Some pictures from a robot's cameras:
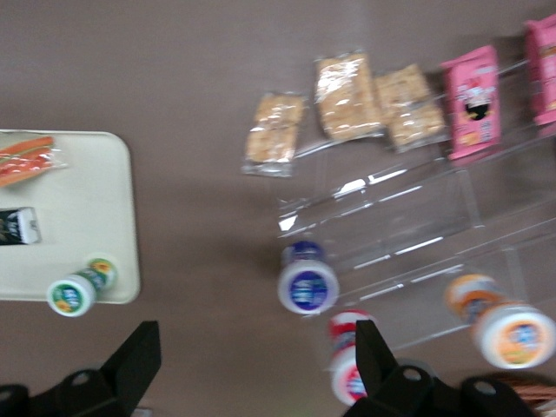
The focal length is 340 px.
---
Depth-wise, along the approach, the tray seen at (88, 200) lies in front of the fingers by 34.9 cm.
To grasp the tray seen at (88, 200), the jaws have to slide left.
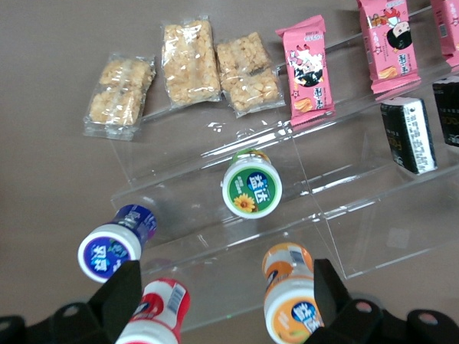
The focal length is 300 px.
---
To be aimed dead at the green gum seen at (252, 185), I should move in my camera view up.
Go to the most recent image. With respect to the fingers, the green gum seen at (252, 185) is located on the right.
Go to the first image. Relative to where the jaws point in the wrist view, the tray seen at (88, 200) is 2.2 cm up.
